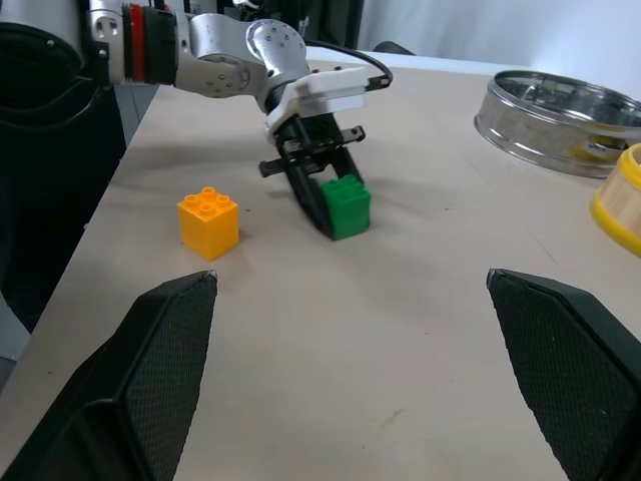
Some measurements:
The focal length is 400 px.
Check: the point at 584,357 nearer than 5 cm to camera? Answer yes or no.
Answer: no
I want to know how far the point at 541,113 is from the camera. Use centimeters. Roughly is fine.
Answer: It's 43 cm away.
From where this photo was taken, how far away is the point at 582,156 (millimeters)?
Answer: The camera is 431 mm from the point at 582,156.
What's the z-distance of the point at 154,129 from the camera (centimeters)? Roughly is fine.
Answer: Roughly 41 cm.
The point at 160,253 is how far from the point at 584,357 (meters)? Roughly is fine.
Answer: Around 0.26 m.
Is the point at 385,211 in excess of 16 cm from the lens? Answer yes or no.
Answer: yes
